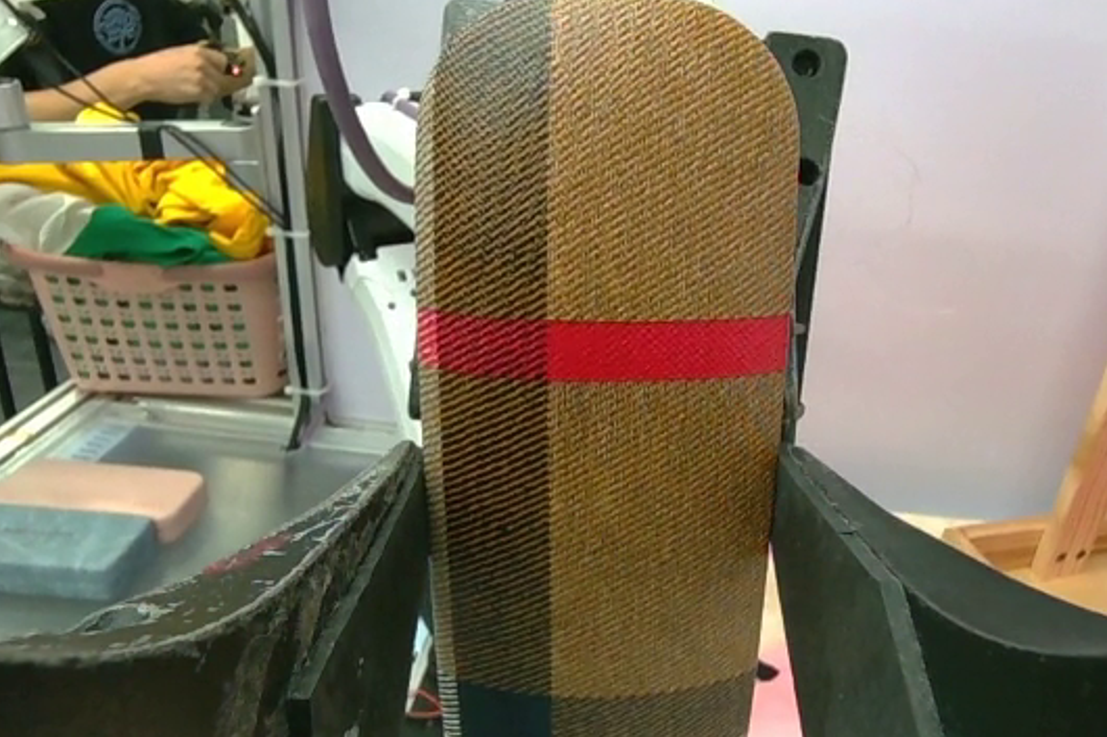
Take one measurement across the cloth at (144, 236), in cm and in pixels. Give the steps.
Real size ≈ 13.8 cm
Opposite edges: (82, 230), (211, 243)
Size in the image = √((211 - 82)² + (243 - 230)²) = 130 px
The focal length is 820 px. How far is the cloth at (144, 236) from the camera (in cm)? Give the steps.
Depth = focal length · real size / size in the image = 820 · 13.8 / 130 = 87.0 cm
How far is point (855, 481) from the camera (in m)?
0.878
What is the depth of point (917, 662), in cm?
7.7
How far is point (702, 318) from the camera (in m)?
0.126
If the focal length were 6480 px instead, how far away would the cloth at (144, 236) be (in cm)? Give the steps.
Depth = focal length · real size / size in the image = 6480 · 13.8 / 130 = 687.9 cm
